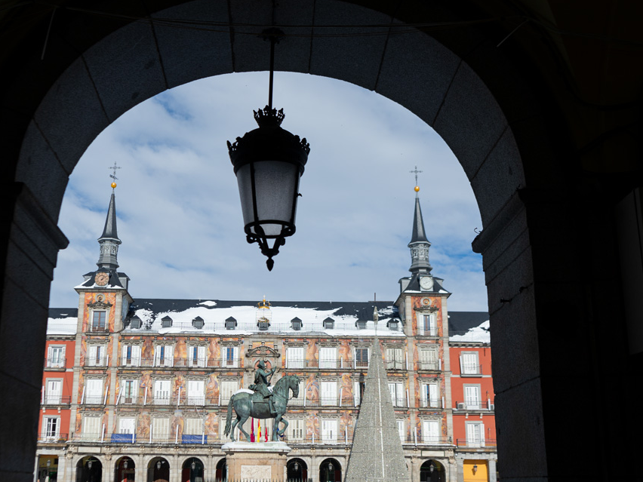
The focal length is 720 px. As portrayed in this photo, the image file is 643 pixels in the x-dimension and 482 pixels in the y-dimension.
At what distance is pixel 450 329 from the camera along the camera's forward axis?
2458 inches

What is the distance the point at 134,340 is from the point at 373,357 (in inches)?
994

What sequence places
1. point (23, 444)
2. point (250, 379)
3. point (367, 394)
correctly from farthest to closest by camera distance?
point (250, 379), point (367, 394), point (23, 444)

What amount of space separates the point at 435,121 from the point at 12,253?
3.15 metres

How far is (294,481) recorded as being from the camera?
4759cm

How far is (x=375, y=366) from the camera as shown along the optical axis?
36.8 m

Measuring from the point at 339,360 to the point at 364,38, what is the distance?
52133 millimetres

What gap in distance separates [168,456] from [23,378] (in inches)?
2018

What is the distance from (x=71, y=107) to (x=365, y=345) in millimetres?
52785

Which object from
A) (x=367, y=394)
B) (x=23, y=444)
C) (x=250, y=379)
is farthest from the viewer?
(x=250, y=379)

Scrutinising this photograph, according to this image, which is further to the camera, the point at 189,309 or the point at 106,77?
the point at 189,309

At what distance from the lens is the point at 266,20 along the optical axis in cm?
480

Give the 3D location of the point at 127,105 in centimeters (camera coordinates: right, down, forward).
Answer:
(-140, -98, 512)

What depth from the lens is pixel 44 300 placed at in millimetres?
4526

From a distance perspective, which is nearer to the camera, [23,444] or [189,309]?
[23,444]

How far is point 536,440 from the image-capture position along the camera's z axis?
155 inches

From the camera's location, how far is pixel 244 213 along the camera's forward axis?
4144 millimetres

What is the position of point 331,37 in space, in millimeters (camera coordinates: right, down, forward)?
(65, -1367, 4898)

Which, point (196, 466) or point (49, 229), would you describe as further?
point (196, 466)

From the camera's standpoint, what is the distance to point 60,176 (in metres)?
4.79

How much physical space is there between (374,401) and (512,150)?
107ft

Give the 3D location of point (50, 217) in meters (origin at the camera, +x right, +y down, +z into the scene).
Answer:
(-1.75, -0.15, 4.53)

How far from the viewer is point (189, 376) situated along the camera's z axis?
5440 cm
